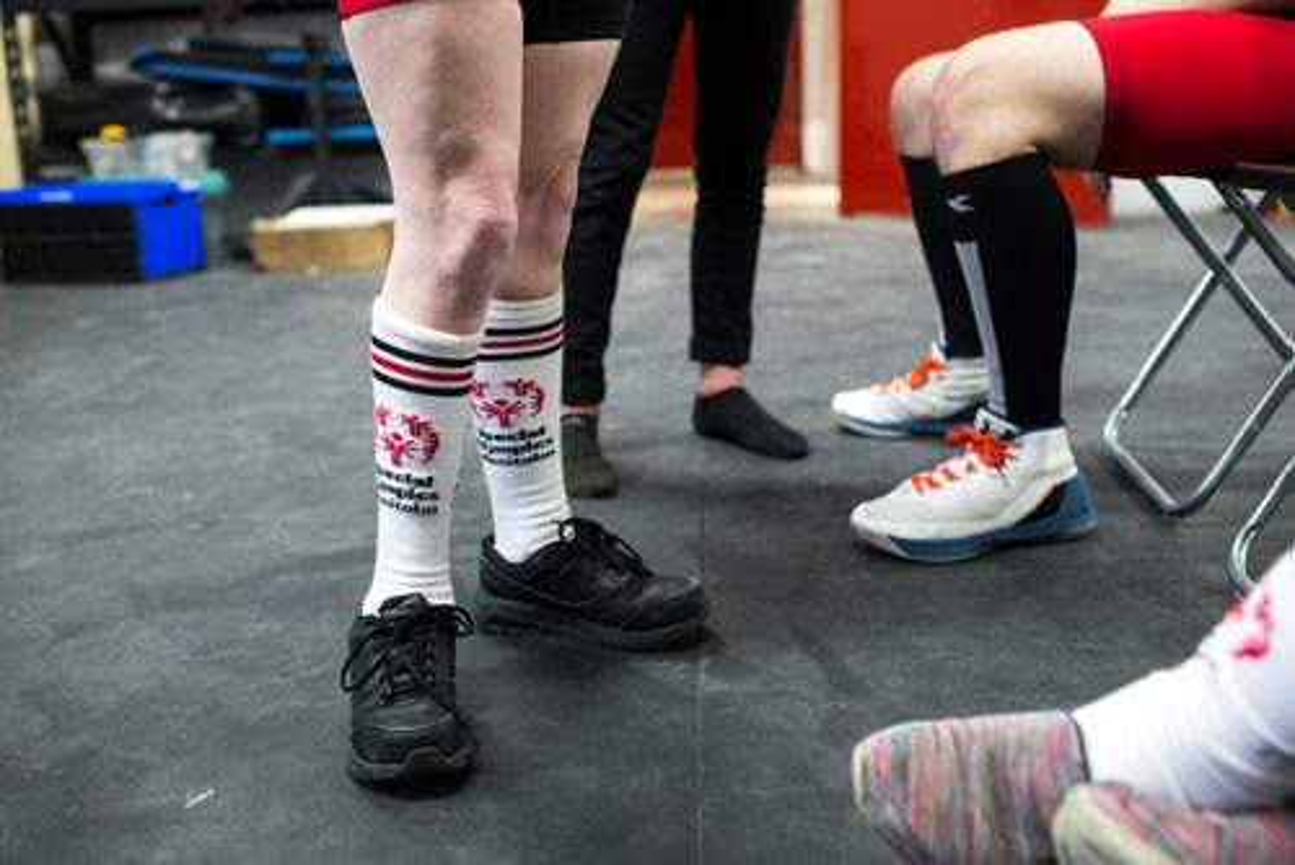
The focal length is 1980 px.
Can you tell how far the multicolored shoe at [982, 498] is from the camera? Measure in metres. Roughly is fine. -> 2.59
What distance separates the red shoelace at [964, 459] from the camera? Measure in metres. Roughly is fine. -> 2.65
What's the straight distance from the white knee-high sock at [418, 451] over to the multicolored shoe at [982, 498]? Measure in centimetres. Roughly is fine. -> 84
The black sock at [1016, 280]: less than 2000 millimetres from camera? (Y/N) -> N
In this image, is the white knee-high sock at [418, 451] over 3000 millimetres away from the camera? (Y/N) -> N
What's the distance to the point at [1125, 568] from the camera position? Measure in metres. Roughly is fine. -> 2.54
